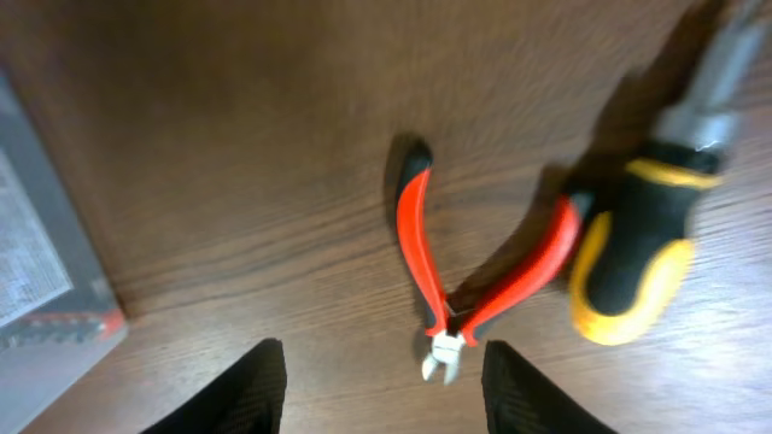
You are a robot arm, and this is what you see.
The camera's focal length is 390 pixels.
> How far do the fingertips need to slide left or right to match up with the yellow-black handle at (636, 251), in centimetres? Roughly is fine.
8 centimetres right
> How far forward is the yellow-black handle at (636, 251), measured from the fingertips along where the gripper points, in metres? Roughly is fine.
0.04 metres
